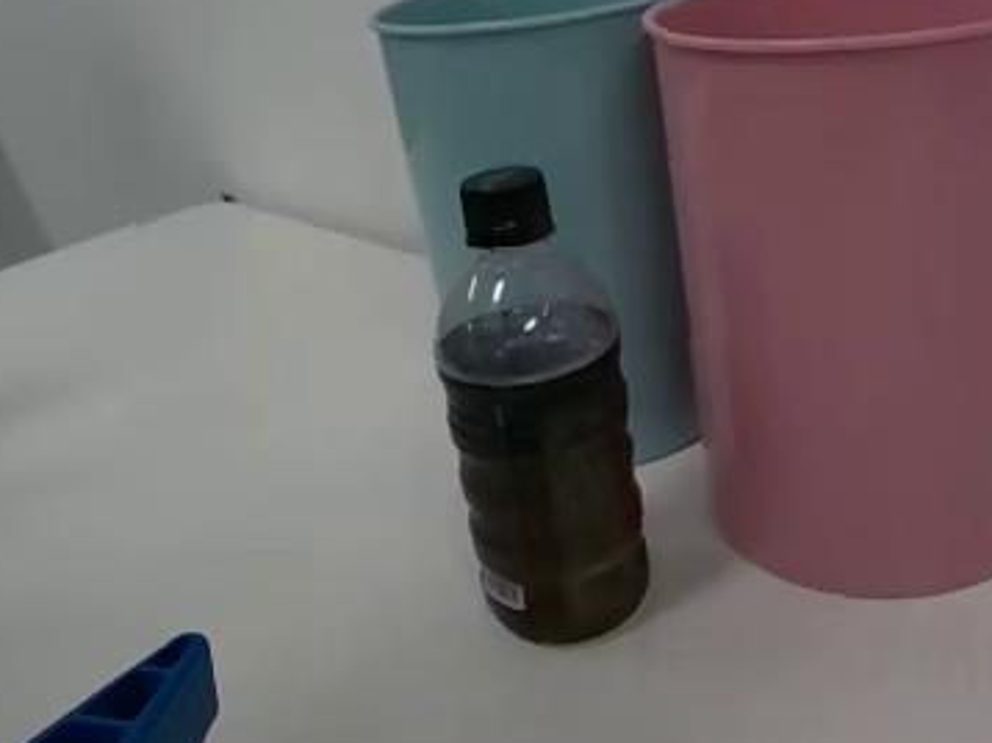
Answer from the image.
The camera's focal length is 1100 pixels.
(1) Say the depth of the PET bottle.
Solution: 0.387 m
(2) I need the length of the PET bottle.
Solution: 0.185 m
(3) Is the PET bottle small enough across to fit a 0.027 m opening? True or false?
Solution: False
